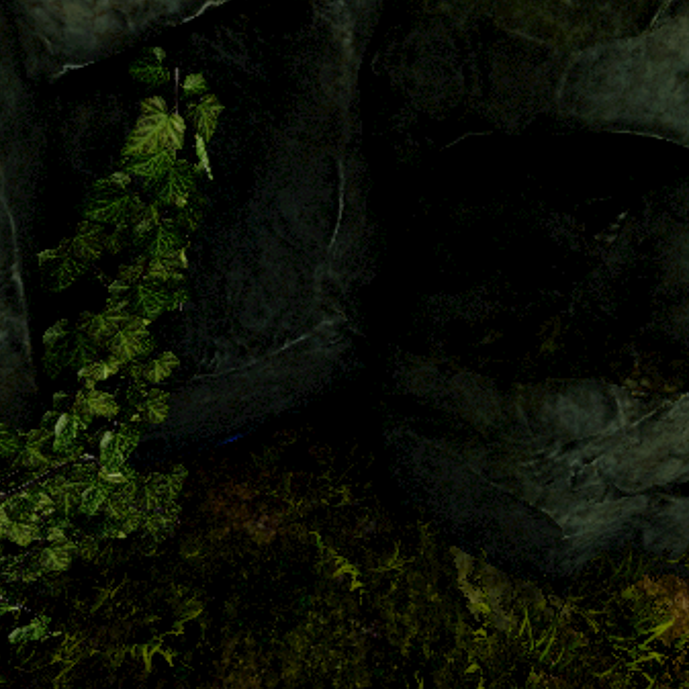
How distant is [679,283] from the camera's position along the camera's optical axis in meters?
3.51

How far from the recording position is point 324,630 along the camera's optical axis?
4417 mm

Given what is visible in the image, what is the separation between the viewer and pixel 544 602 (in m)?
4.19

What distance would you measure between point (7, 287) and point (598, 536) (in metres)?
3.66

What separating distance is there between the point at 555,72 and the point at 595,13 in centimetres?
28

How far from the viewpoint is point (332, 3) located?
9.35 feet

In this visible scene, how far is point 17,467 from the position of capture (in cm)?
342

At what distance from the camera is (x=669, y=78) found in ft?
8.69

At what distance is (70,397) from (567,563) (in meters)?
3.18

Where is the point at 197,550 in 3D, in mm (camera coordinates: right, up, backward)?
(-894, -1307, -4417)

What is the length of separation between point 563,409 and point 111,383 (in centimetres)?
255

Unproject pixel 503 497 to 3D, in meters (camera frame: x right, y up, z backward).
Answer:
(1.03, -0.96, -4.07)

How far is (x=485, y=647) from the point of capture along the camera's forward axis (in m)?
4.31

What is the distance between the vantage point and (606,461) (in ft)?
12.5

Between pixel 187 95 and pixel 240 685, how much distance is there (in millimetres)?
3442

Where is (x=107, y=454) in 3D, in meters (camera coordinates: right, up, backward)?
(-1.20, -0.57, -3.66)

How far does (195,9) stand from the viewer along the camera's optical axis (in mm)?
2571
